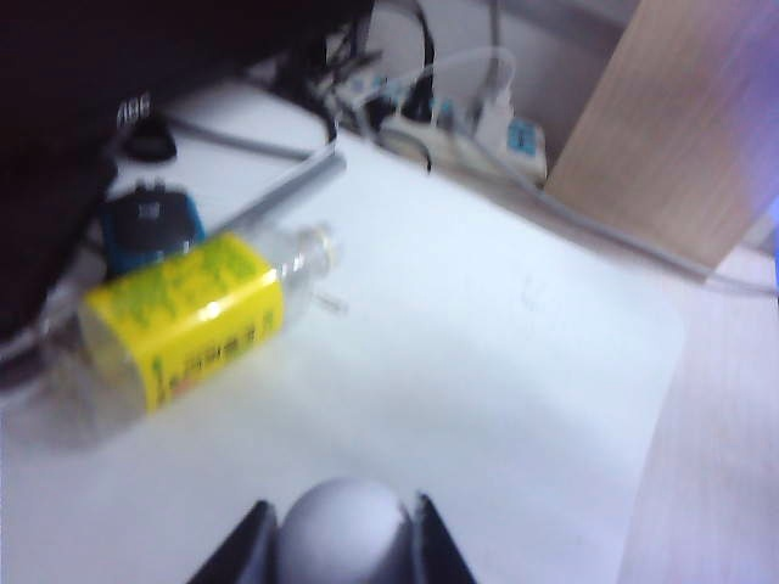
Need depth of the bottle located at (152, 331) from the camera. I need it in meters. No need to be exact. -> 0.25 meters.
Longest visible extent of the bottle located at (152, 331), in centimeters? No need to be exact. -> 17 centimeters.
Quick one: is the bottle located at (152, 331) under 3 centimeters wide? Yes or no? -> No.
